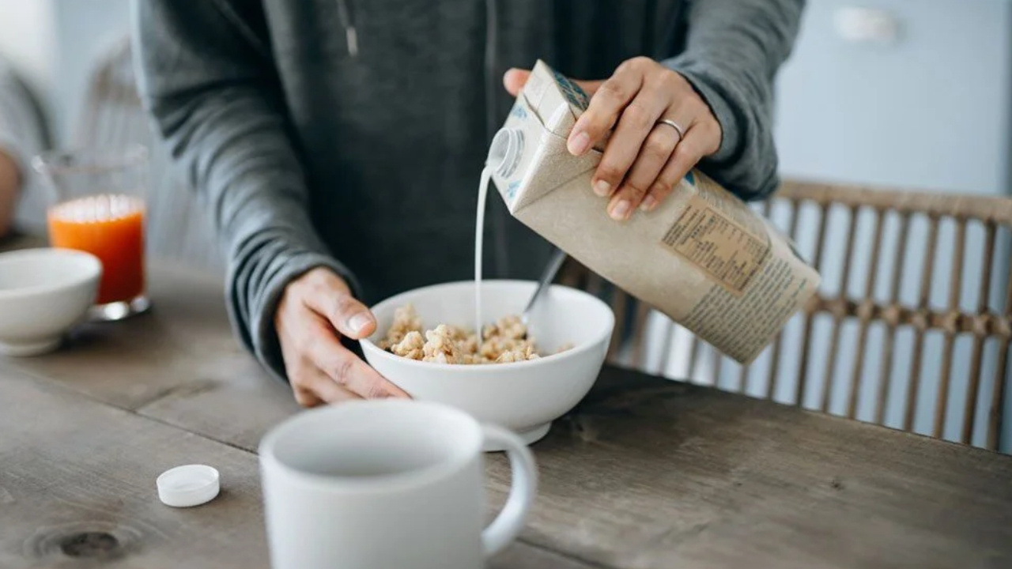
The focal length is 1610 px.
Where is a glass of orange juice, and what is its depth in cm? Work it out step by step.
Location: (101, 219)
Endpoints: (83, 150), (130, 314)
Size in the image = √((130 − 83)² + (314 − 150)²) = 171 px
Actual size ≈ 14.0 cm
Depth = focal length × actual size / size in the image = 1610 × 14.0 / 171 = 131.8 cm
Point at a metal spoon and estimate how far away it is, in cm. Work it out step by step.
Location: (545, 281)
Endpoints: (522, 321), (562, 250)
Size in the image = √((562 − 522)² + (321 − 250)²) = 81 px
Actual size ≈ 5.4 cm
Depth = focal length × actual size / size in the image = 1610 × 5.4 / 81 = 107.3 cm
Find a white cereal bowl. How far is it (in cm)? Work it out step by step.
Location: (503, 382)
Endpoints: (364, 348), (604, 356)
Size in the image = √((604 − 364)² + (356 − 348)²) = 240 px
Actual size ≈ 14.6 cm
Depth = focal length × actual size / size in the image = 1610 × 14.6 / 240 = 97.9 cm
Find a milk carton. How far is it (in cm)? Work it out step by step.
Location: (651, 246)
Endpoints: (499, 130), (787, 319)
Size in the image = √((787 − 499)² + (319 − 130)²) = 344 px
Actual size ≈ 21.3 cm
Depth = focal length × actual size / size in the image = 1610 × 21.3 / 344 = 99.7 cm
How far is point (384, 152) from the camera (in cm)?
132.2
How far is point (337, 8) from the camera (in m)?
1.269
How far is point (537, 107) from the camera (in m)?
0.980
